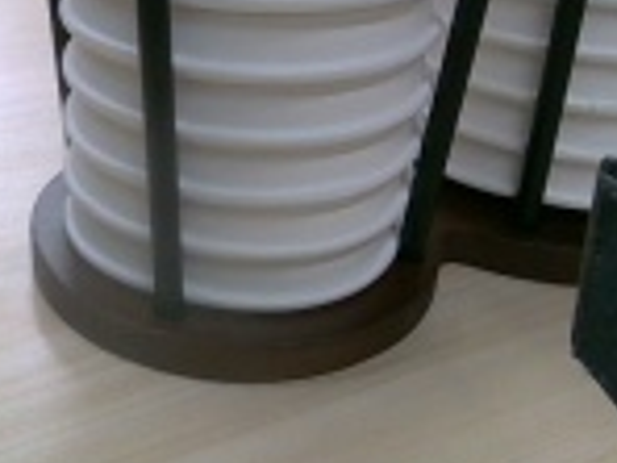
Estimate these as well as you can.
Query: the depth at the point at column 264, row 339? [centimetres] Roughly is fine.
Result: 20
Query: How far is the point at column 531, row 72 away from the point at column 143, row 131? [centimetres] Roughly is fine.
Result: 10
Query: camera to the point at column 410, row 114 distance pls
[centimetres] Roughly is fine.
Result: 20
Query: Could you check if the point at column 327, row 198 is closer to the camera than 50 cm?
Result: Yes.
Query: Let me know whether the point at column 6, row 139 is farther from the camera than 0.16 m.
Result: Yes.
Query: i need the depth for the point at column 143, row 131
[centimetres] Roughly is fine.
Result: 19
